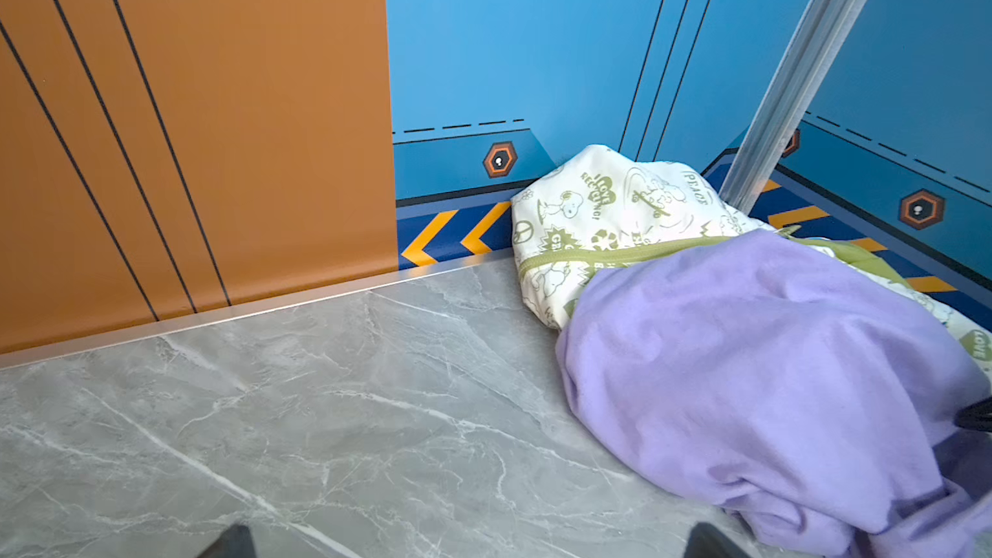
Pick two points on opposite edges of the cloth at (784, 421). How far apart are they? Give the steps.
Actual span: about 21.2 cm
Opposite edges: (729, 509), (874, 283)
Span in pixels = sqrt((874 - 729)^2 + (509 - 283)^2) = 269 px
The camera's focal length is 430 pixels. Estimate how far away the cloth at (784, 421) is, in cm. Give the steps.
Depth = focal length * actual span / span in pixels = 430 * 21.2 / 269 = 33.9 cm
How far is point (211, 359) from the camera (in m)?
0.427
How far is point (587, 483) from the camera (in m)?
0.370
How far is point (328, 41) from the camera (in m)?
0.388
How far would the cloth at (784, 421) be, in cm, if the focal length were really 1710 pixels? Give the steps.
Depth = focal length * actual span / span in pixels = 1710 * 21.2 / 269 = 134.8 cm
